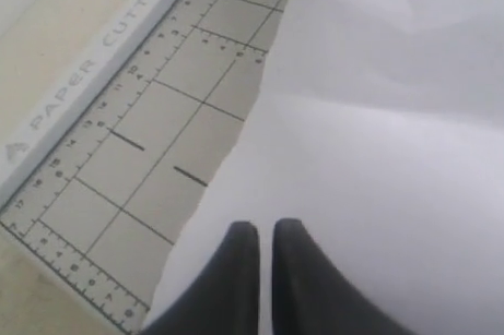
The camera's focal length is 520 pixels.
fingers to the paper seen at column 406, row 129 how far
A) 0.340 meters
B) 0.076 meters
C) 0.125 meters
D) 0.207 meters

B)

